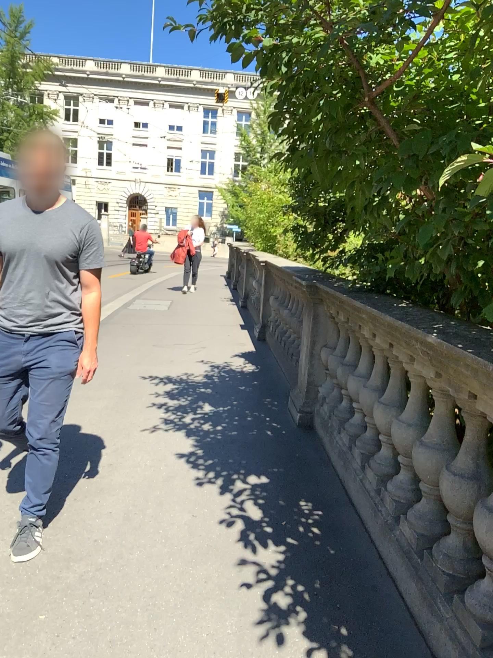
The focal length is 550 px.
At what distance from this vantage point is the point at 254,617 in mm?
1973

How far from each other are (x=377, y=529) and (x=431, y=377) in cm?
81

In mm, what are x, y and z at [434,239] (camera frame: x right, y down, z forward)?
(725, -342, 2133)

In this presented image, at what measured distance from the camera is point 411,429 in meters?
2.29

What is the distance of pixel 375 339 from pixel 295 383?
2.20 metres

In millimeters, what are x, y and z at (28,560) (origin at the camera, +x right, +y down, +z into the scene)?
(-896, 952, 2240)

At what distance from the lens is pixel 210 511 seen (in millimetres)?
2701

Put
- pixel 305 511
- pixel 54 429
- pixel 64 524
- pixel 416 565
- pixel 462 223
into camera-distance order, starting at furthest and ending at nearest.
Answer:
1. pixel 305 511
2. pixel 64 524
3. pixel 54 429
4. pixel 416 565
5. pixel 462 223

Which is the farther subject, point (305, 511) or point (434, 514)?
point (305, 511)

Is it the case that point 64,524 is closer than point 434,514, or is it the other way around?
point 434,514

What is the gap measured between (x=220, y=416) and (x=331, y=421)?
916 mm

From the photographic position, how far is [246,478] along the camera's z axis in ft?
10.1

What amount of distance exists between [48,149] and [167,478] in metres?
1.81

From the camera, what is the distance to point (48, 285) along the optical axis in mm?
2309

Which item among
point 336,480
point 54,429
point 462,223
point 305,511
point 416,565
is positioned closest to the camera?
point 462,223

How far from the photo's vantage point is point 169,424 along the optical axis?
388cm

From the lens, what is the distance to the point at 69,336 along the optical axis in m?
2.38

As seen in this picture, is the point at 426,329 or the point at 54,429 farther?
the point at 54,429

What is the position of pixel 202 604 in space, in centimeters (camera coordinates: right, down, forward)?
(-17, 102, 203)

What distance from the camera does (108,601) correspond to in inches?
80.1

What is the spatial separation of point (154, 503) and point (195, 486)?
0.92 ft

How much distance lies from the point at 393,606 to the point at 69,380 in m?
1.57

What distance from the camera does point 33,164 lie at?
7.09 feet
